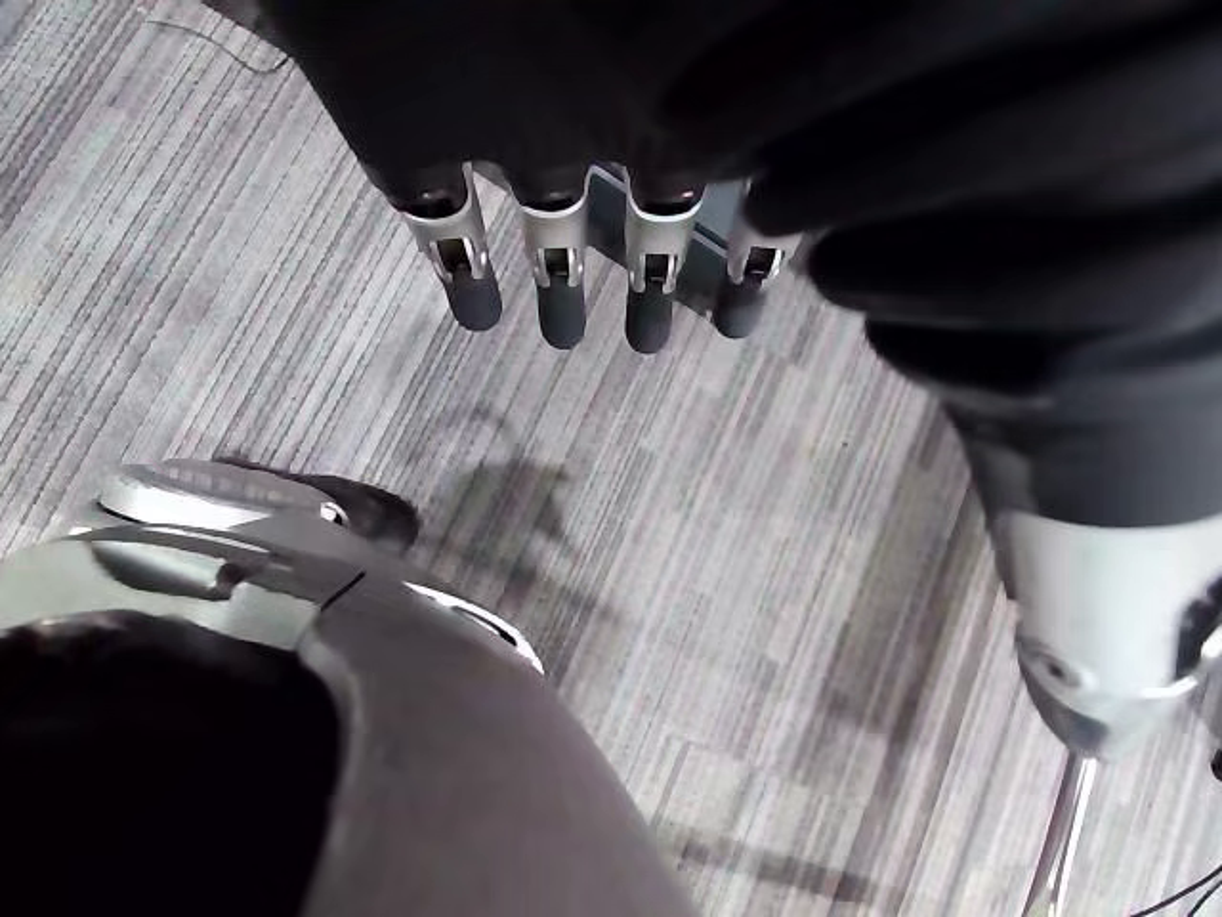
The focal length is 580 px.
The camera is 60 centimeters above the floor.
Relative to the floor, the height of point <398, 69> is 53 centimeters.
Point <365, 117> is 52 centimeters above the floor.
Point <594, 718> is 0 centimeters above the floor.
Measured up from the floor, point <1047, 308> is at 56 centimeters.
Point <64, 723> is 45 centimeters above the floor.
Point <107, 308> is 0 centimeters above the floor.
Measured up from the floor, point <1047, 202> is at 56 centimeters.
